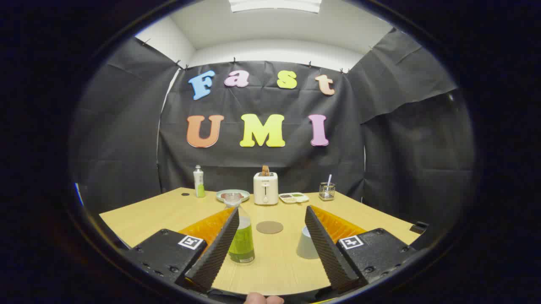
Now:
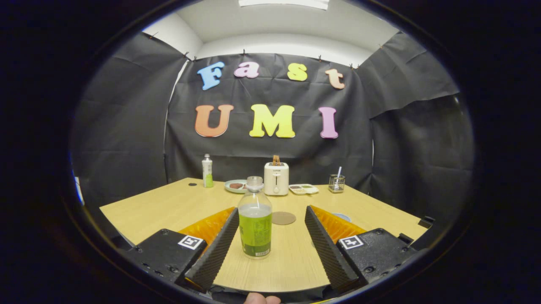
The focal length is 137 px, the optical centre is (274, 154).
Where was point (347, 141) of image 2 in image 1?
[338, 148]
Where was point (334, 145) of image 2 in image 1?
[325, 153]
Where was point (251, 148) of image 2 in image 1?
[242, 158]
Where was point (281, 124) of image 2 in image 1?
[271, 134]
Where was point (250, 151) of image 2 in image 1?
[241, 161]
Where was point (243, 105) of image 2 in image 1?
[233, 115]
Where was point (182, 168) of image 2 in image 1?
[175, 178]
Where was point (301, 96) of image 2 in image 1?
[291, 104]
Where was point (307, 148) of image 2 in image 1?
[297, 156]
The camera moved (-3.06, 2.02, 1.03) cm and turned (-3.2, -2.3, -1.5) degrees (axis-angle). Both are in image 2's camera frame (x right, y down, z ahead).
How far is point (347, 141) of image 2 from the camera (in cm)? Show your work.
In image 1: (338, 148)
Lens distortion: too large to triangulate
Depth ≈ 99.6 cm
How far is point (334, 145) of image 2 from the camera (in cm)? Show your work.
In image 1: (325, 153)
Lens distortion: small
With the camera's turn undone = (325, 153) rotated by (3.2, 2.3, 1.5) degrees = (332, 147)
Disparity in x = 332 - 334 = -2 px, too small to triangulate
Depth ≈ 98.6 cm
